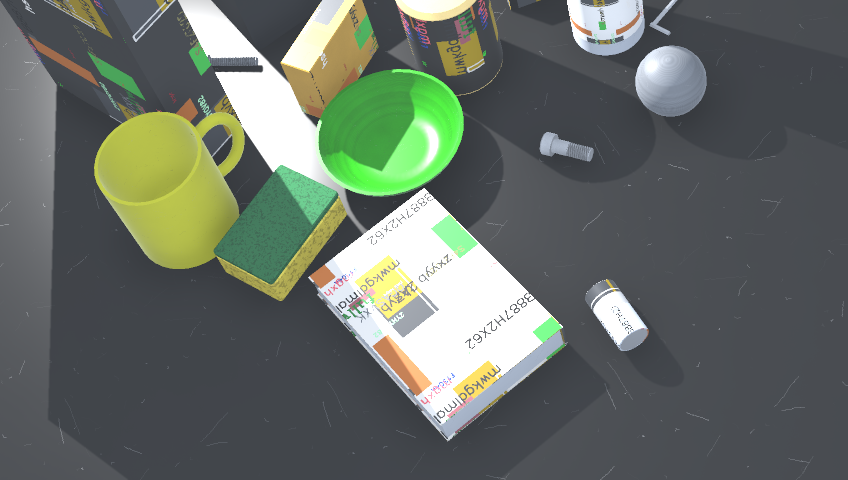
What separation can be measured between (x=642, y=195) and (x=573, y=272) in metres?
0.086

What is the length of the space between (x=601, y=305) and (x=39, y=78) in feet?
1.917

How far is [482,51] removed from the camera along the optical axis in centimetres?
126.8

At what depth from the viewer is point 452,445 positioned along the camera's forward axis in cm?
114.5

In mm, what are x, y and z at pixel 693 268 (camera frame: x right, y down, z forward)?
(207, 22, 1181)

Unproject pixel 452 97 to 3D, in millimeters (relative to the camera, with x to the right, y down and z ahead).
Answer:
(24, -118, 1271)

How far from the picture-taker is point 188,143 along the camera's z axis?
1.260m

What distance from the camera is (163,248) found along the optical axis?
124.6cm

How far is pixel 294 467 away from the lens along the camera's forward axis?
3.811 feet

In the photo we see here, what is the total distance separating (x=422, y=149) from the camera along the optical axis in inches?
50.50

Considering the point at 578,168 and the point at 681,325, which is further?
the point at 578,168

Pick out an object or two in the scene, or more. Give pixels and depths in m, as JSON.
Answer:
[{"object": "book", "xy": [438, 313], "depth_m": 1.171}]

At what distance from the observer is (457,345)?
1.154m

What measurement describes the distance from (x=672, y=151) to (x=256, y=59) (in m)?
0.380

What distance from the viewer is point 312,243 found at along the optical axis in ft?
4.063

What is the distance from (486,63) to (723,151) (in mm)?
209

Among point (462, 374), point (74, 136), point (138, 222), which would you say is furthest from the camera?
point (74, 136)

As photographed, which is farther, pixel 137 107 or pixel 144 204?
pixel 137 107
